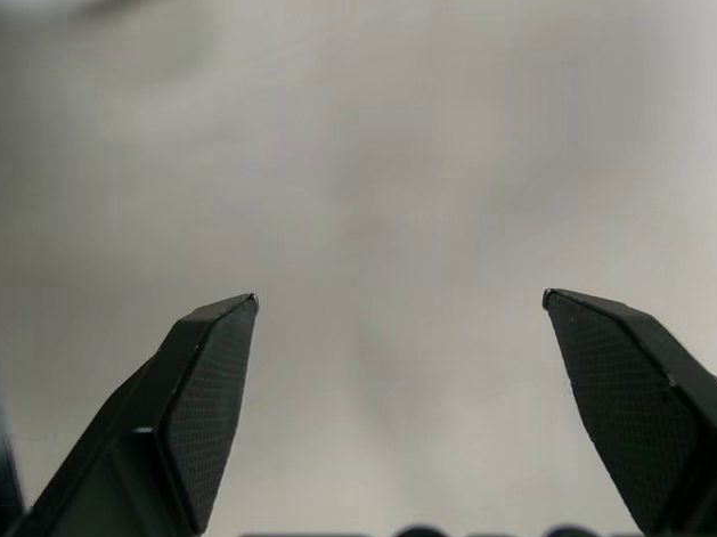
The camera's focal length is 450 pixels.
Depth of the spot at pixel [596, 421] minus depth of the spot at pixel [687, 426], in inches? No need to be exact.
1in
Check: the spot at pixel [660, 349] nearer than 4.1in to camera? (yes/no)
Yes
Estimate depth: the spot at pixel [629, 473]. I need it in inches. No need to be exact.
3in
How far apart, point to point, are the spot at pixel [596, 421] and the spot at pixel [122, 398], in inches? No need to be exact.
3in
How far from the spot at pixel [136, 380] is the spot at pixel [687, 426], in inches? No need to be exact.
3in
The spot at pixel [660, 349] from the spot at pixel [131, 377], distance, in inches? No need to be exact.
3in
